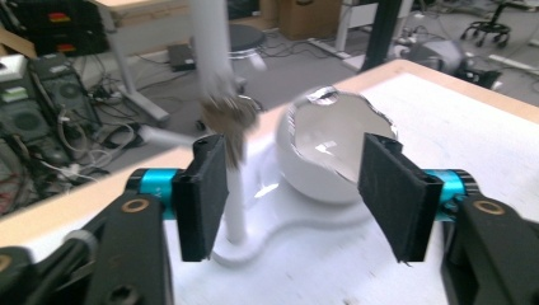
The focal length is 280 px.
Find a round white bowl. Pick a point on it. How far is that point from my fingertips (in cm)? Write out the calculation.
Where the fingertips would meet: pixel (293, 170), depth ~ 11.4 cm
Round white bowl: pixel (329, 117), depth ~ 34.5 cm
Forward = object depth - fingertip depth = 34.5 - 11.4 = 23.1 cm
Right of the fingertips ~ 6.5 cm
Down from the fingertips ~ -5.1 cm
Straight-line distance = sqrt(forward**2 + right**2 + down**2) = sqrt(23.1**2 + 6.5**2 + (-5.1)**2) = 24.5 cm
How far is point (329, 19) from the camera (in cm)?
248.4
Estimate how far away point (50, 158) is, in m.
1.218
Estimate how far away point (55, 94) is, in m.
1.276
